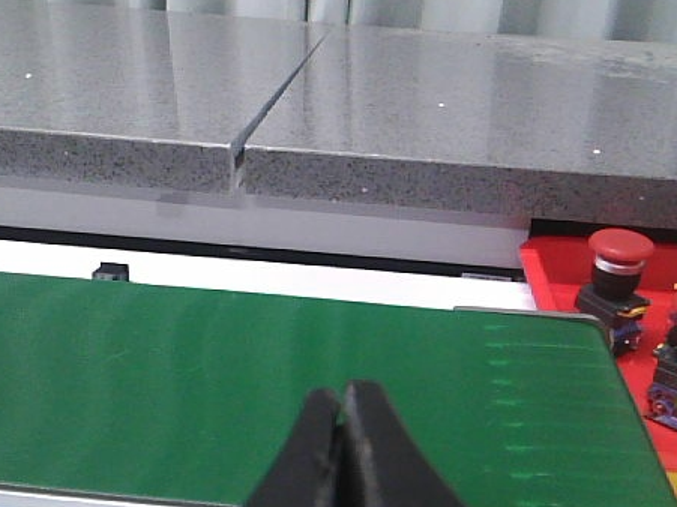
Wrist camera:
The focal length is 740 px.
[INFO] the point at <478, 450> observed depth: 0.292 metres
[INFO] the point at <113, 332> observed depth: 0.352 metres
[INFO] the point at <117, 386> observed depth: 0.316 metres
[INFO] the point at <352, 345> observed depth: 0.353 metres
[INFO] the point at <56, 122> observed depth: 0.561 metres
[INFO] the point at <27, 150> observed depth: 0.549 metres
